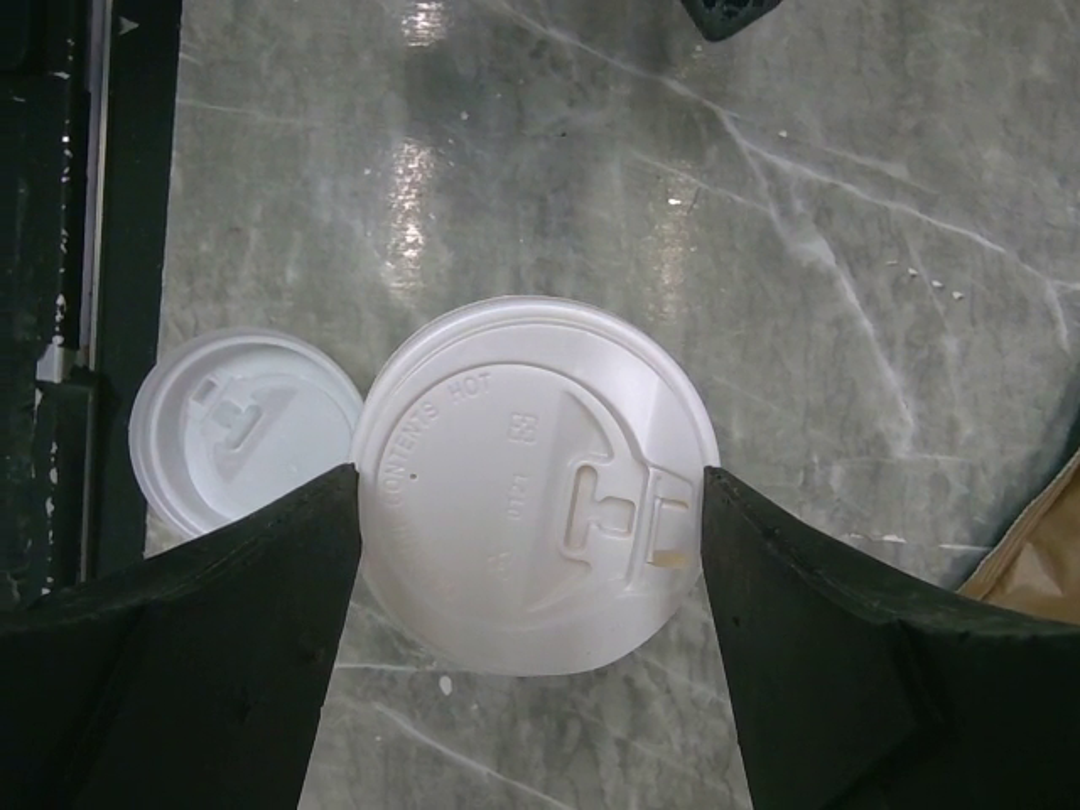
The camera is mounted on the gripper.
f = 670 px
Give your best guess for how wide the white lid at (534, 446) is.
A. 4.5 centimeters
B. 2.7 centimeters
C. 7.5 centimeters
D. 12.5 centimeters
C. 7.5 centimeters
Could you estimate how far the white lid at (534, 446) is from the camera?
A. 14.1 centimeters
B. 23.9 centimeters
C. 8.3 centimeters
A. 14.1 centimeters
